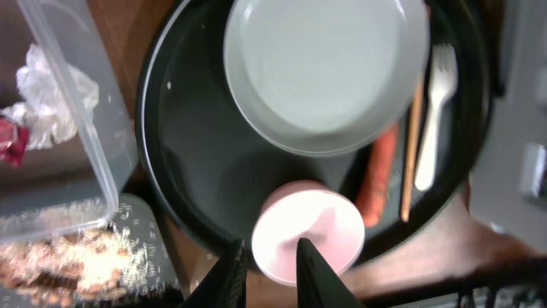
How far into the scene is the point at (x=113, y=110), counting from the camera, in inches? 10.4 inches from the camera.
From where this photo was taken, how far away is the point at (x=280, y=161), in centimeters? It's 30.4 centimeters away.
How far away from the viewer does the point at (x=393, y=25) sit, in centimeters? 26.0 centimeters, roughly.
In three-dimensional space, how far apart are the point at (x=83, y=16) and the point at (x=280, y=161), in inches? About 8.8 inches apart.
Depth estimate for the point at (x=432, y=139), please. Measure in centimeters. About 30.7 centimeters.
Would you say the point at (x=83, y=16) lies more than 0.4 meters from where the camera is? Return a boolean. false
